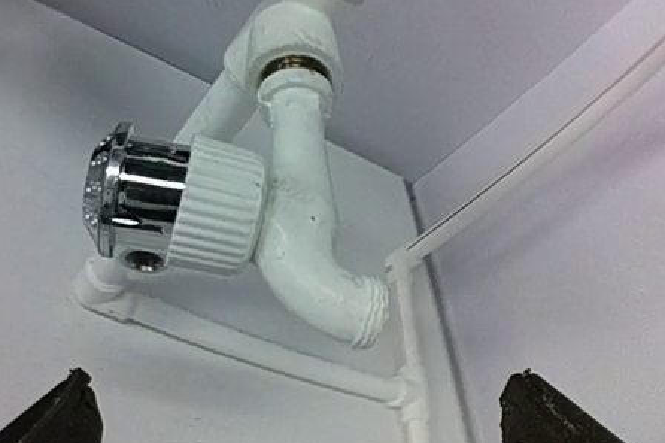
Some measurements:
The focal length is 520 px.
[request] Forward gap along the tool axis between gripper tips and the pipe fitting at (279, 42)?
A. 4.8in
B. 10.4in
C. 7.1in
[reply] A. 4.8in
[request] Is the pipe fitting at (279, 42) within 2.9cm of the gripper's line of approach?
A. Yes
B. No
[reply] B. No
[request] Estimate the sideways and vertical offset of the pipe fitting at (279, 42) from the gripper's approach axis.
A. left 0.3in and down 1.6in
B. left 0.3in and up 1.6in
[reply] B. left 0.3in and up 1.6in
